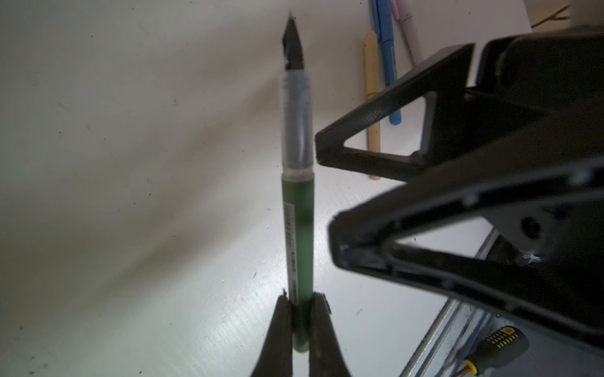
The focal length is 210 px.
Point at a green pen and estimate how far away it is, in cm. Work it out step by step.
Location: (296, 157)
Opposite edges: (282, 183), (313, 182)
Apparent size = √((313 - 282)² + (183 - 182)²) = 31 px
Actual size ≈ 1.0 cm
Depth = focal length · actual size / apparent size = 210 · 1.0 / 31 = 6.8 cm
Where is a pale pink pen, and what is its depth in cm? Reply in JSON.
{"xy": [401, 12], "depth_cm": 23.5}
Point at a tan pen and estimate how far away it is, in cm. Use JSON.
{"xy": [370, 41], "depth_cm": 21.2}
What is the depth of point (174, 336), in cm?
14.2
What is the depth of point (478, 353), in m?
0.257
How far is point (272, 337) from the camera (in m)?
0.069
